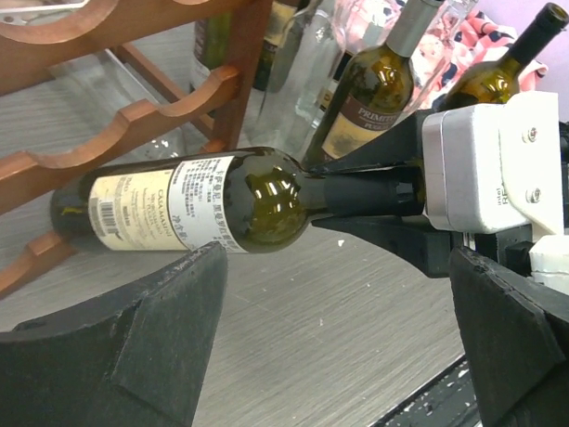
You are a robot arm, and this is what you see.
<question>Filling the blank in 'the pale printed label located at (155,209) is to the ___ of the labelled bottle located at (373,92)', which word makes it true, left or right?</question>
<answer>left</answer>
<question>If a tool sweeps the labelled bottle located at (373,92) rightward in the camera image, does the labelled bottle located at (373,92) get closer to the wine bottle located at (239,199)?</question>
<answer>no</answer>
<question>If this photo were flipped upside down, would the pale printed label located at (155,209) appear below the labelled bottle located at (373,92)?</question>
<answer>no</answer>
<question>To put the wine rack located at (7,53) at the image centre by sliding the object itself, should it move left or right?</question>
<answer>right</answer>
